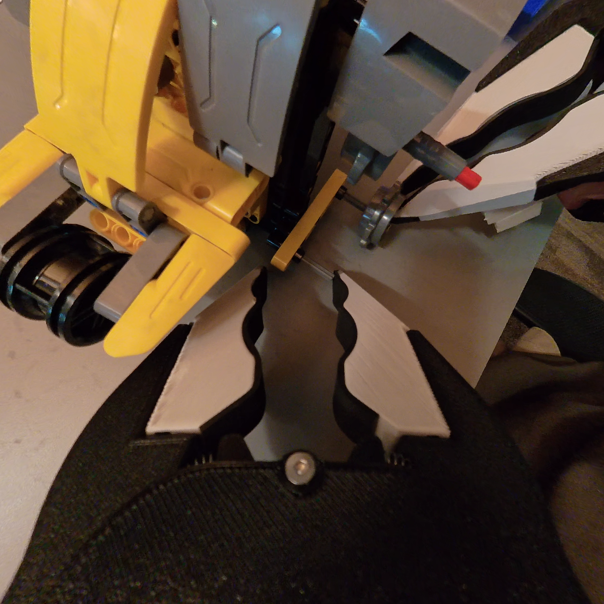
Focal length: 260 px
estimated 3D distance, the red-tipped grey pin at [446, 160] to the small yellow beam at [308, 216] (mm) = 66
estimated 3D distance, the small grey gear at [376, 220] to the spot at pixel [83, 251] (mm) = 126
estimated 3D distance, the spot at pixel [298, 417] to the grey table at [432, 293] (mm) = 116
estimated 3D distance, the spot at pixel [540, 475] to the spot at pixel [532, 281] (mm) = 230
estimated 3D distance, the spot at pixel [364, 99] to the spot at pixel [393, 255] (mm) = 119
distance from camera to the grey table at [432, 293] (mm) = 174
